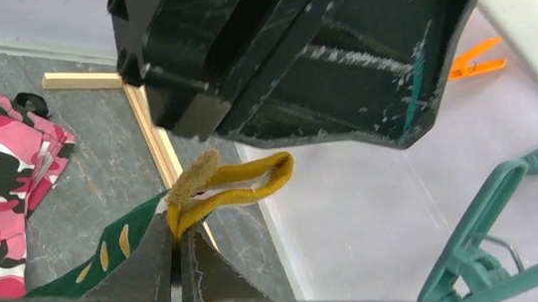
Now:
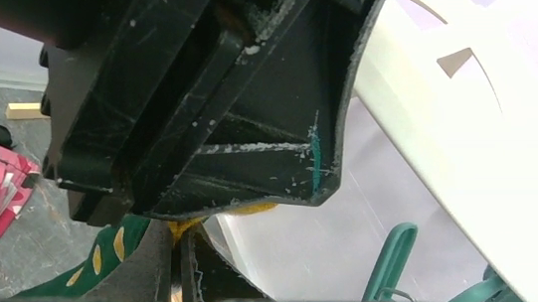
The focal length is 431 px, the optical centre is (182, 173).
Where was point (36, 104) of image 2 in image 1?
[70, 72]
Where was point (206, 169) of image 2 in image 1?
[291, 93]
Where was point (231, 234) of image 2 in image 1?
[268, 210]
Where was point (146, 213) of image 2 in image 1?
[232, 133]
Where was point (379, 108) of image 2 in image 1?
[507, 15]
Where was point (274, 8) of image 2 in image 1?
out of view
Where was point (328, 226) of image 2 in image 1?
[373, 202]
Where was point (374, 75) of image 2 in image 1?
out of view
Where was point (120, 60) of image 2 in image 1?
out of view
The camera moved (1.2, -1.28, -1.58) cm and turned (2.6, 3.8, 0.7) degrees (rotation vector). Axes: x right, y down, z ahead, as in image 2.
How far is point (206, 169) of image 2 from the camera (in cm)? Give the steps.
Same point in image 1: (291, 93)
Lens distortion: small
Without the rotation = (291, 93) rotated by (-2.6, -3.8, -0.7) degrees = (260, 113)
Shift in y = 113 - 169 = -56 px
Pixels from centre = 113 - 173 = -60 px
Depth = (focal length * move down - pixels from centre * move ahead) / shift = (431 * (-1.28) - (-60) * (-1.58)) / (-56) = (-551.68 - 94.8) / (-56) = -646.48 / (-56) = 11.5 cm
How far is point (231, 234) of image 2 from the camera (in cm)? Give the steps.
Same point in image 1: (268, 210)
Lens distortion: small
Without the rotation = (268, 210) rotated by (-2.6, -3.8, -0.7) degrees = (240, 228)
Shift in x = 240 - 231 = 9 px, too small to triangulate
Depth ~ 72.7 cm
